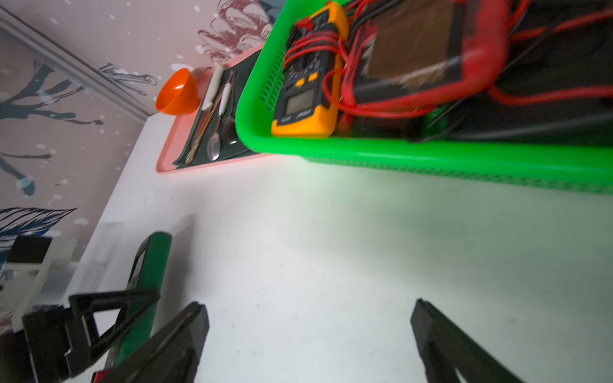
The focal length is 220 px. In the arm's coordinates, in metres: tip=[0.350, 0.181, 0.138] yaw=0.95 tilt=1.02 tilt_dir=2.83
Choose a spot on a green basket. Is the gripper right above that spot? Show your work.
Green basket: at (552, 166)
Where the gripper would land: (370, 312)
Offset right in the picture ≈ 0.114 m
Offset up in the picture ≈ 0.058 m
Picture right, in the arm's axes = (cos(yaw), sin(yaw)) = (cos(0.95), sin(0.95)) = (0.582, 0.813)
Picture up, in the arm's axes = (-sin(yaw), cos(yaw)) = (-0.813, 0.582)
Move = offset right × picture right + offset up × picture up = 0.114 × (0.582, 0.813) + 0.058 × (-0.813, 0.582) = (0.019, 0.126) m
New position = tip + move = (0.350, 0.181) + (0.019, 0.126) = (0.369, 0.307) m
Distance to move = √(0.019² + 0.126²) = 0.127 m
Lined up (within 0.02 m)? 0.127 ≥ 0.02, so no
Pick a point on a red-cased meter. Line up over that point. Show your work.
Red-cased meter: at (431, 48)
Where the gripper would land: (370, 312)
Offset right in the picture ≈ 0.075 m
Offset up in the picture ≈ 0.117 m
Picture right, in the arm's axes = (cos(yaw), sin(yaw)) = (cos(0.95), sin(0.95)) = (0.582, 0.813)
Picture up, in the arm's axes = (-sin(yaw), cos(yaw)) = (-0.813, 0.582)
Move = offset right × picture right + offset up × picture up = 0.075 × (0.582, 0.813) + 0.117 × (-0.813, 0.582) = (-0.051, 0.129) m
New position = tip + move = (0.350, 0.181) + (-0.051, 0.129) = (0.299, 0.310) m
Distance to move = √((-0.051)² + 0.129²) = 0.139 m
Lined up before moving (within 0.02 m)? 0.139 ≥ 0.02, so no
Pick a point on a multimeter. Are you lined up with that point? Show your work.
Multimeter: at (305, 113)
Where the gripper would land: (370, 312)
Offset right in the picture ≈ -0.023 m
Offset up in the picture ≈ 0.157 m
Picture right, in the arm's axes = (cos(yaw), sin(yaw)) = (cos(0.95), sin(0.95)) = (0.582, 0.813)
Picture up, in the arm's axes = (-sin(yaw), cos(yaw)) = (-0.813, 0.582)
Move = offset right × picture right + offset up × picture up = -0.023 × (0.582, 0.813) + 0.157 × (-0.813, 0.582) = (-0.141, 0.073) m
New position = tip + move = (0.350, 0.181) + (-0.141, 0.073) = (0.209, 0.254) m
Distance to move = √((-0.141)² + 0.073²) = 0.159 m
Lined up (within 0.02 m)? 0.159 ≥ 0.02, so no
